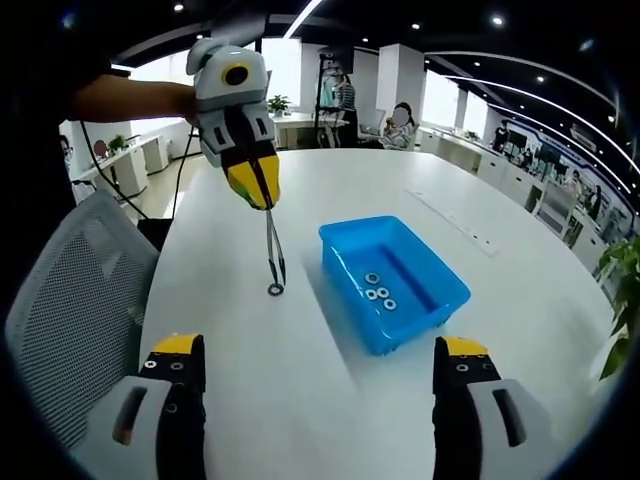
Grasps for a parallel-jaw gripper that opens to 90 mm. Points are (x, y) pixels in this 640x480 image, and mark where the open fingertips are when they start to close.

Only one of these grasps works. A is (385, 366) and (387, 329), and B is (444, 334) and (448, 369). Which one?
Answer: A

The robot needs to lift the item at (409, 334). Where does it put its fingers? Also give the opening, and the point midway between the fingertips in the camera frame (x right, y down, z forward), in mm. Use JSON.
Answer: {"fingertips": [[321, 288], [359, 277]], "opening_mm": 48, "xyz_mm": [22, 44, 235]}

